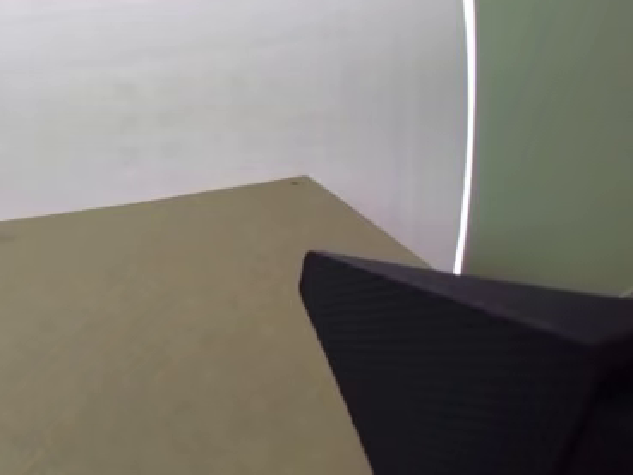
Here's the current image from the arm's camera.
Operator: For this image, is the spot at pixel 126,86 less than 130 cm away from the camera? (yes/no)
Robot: yes
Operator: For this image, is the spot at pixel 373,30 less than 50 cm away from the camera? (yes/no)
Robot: no
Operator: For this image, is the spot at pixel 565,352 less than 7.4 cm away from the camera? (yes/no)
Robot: yes
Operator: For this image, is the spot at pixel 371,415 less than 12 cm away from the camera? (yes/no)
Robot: yes
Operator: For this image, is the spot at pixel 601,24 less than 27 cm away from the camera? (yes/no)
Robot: no
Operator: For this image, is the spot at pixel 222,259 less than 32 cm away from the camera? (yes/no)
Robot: no
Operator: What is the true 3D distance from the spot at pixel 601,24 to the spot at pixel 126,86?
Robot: 52.1 cm
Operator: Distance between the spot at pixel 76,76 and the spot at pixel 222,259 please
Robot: 24.1 cm
